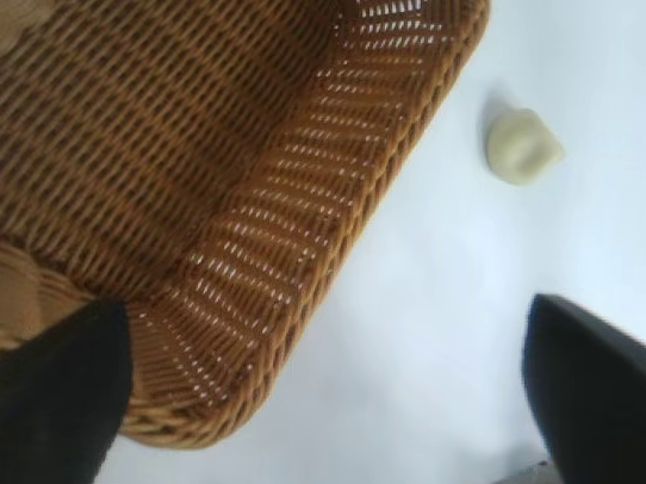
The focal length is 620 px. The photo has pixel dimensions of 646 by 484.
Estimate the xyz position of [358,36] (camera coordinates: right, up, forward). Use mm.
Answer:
(20, 119, 351)

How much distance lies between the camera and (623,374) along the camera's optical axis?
0.089 m

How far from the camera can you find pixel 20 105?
26.6cm

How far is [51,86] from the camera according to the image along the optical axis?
0.274 meters

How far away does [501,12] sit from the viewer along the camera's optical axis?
458mm

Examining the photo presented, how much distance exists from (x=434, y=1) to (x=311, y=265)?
0.160 m

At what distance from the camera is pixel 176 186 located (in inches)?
12.29

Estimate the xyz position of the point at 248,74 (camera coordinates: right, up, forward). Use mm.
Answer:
(-40, 90, 327)

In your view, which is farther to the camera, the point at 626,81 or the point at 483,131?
the point at 626,81

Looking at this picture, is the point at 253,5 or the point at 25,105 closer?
the point at 25,105

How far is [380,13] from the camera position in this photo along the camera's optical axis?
1.131 feet

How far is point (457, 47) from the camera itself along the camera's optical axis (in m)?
0.306

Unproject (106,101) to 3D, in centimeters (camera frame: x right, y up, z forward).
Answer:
(-10.1, 6.5, 28.7)

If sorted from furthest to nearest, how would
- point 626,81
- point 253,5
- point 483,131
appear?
point 626,81
point 483,131
point 253,5

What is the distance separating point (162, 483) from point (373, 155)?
0.211 meters

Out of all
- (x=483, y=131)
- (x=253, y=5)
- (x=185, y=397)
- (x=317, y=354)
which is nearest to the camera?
(x=185, y=397)

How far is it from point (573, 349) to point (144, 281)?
241 mm

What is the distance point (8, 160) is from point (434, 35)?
0.699 ft

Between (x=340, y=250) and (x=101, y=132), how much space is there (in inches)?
4.84

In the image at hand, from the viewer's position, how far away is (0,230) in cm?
26.5

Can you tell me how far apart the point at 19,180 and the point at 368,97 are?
17.2 cm

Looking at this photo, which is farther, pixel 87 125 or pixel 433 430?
pixel 433 430

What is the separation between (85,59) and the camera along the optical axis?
0.915 ft
